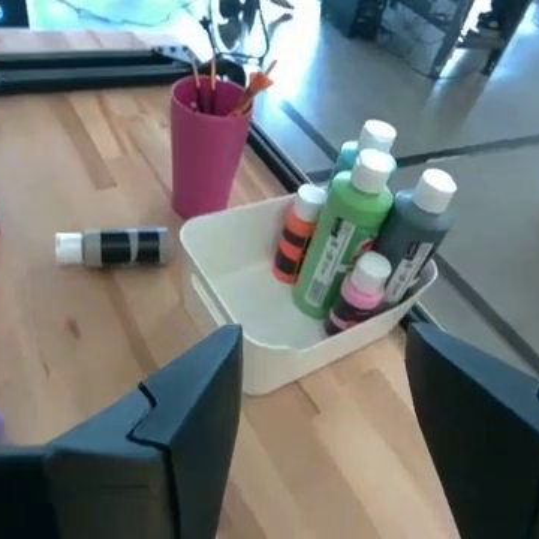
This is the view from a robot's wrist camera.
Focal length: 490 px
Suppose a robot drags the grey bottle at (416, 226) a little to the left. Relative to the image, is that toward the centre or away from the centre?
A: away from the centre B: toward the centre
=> B: toward the centre
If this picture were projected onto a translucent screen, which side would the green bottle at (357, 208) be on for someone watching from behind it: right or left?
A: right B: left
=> B: left
